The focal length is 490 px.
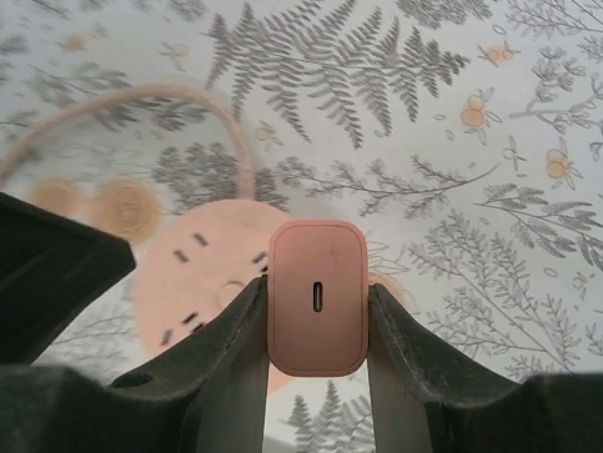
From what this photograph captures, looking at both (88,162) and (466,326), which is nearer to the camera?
(466,326)

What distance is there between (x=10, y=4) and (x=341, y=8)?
203 millimetres

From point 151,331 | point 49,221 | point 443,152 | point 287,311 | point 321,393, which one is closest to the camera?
point 287,311

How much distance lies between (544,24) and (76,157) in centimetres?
29.6

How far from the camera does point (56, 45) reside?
0.996 feet

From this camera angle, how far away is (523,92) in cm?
29.2

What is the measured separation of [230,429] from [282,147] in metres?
0.218

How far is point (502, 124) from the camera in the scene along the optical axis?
28.9cm

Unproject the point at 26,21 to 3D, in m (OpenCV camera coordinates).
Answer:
(-0.167, -0.125, 0.307)

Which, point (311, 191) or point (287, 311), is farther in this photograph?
point (311, 191)

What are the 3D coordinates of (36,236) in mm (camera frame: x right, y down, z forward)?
(-82, 3, 156)

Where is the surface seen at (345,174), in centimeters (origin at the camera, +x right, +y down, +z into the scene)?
(2.6, -3.1, 28.6)

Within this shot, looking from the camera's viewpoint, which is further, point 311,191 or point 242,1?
point 242,1

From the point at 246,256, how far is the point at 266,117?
0.091 m

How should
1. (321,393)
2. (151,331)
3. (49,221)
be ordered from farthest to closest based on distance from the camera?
(321,393) > (151,331) > (49,221)

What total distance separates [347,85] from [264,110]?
5.2 cm

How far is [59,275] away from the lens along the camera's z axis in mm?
162

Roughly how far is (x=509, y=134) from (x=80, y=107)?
25.6 centimetres

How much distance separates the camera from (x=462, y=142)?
0.944 feet

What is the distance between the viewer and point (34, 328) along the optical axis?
15.5 cm

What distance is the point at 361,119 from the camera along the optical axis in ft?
0.956

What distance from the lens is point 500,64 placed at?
296mm

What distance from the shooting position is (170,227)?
259 mm
